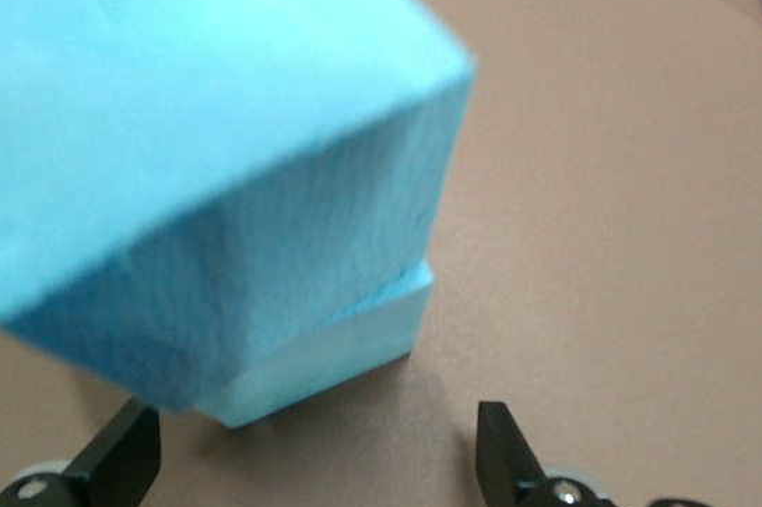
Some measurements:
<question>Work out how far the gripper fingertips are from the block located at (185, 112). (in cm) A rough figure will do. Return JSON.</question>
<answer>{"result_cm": 12}</answer>
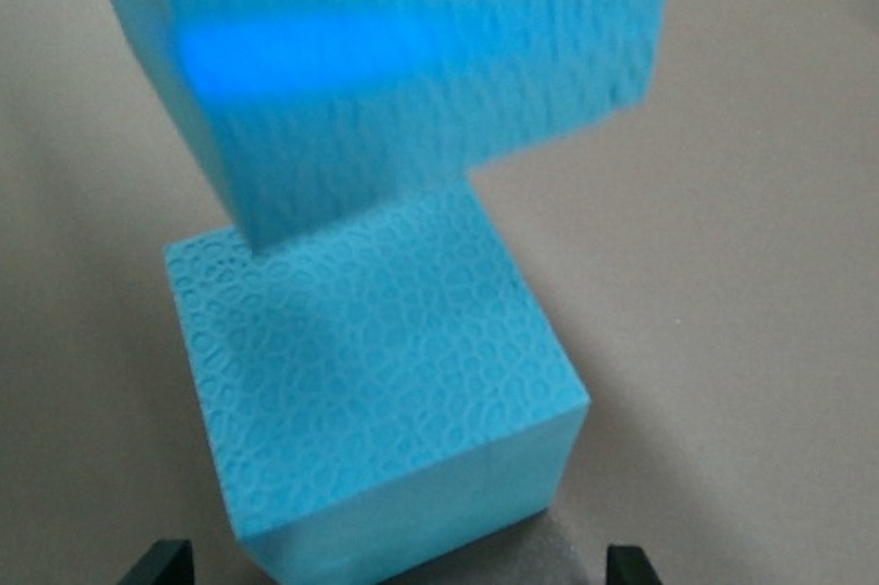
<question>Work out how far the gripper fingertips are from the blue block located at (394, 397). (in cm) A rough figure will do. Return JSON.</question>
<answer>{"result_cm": 7}</answer>
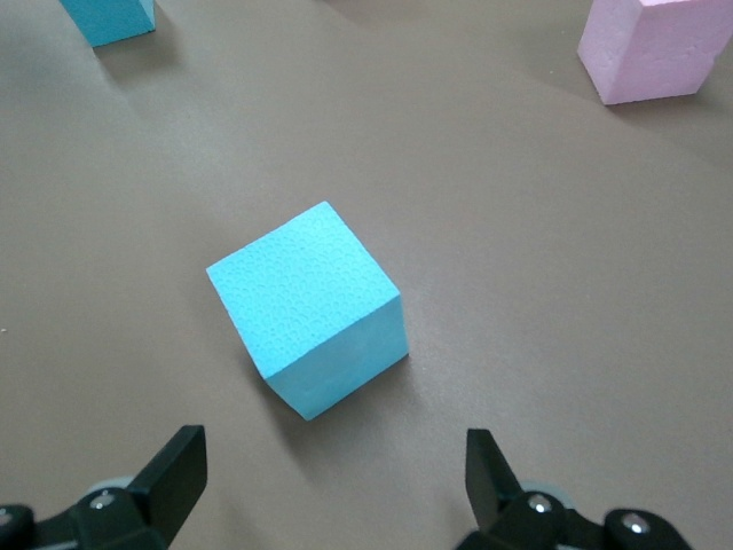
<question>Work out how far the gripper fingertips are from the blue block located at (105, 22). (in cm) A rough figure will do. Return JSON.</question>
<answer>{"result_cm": 42}</answer>
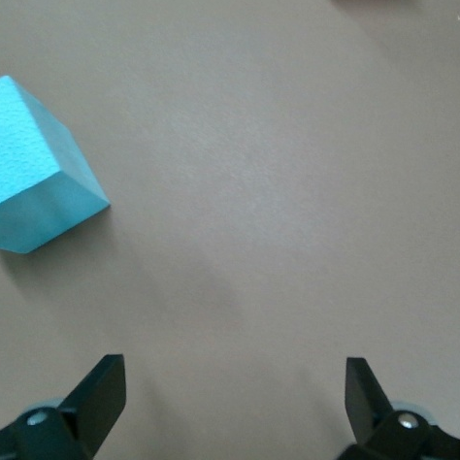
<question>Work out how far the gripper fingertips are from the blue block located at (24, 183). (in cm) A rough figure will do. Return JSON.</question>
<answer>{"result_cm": 13}</answer>
